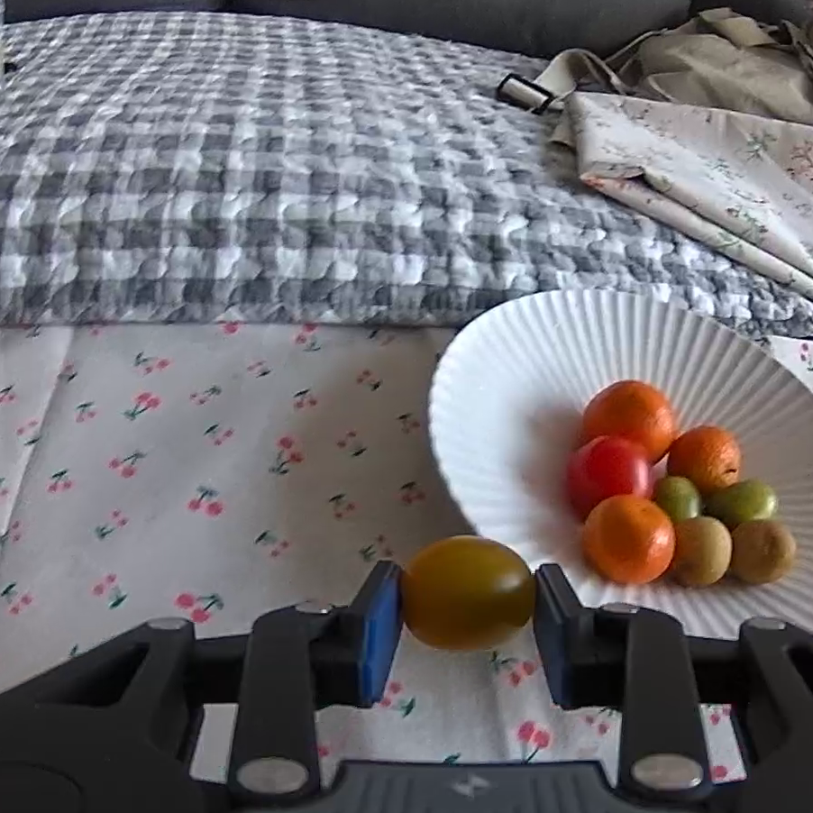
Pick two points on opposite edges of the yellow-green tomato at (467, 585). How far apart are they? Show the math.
True size ~ 2.5 cm
Endpoints: (467, 535), (467, 649)
Size in pixels = 649 - 535 = 114 px
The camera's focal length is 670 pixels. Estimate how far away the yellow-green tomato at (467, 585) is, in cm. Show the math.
Distance = focal length * true size / size in pixels = 670 * 2.5 / 114 = 14.7 cm
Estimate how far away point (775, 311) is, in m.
0.410
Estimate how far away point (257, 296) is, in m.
0.330
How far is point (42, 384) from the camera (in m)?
0.283
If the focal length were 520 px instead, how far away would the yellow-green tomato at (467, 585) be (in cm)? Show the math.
Distance = focal length * true size / size in pixels = 520 * 2.5 / 114 = 11.4 cm
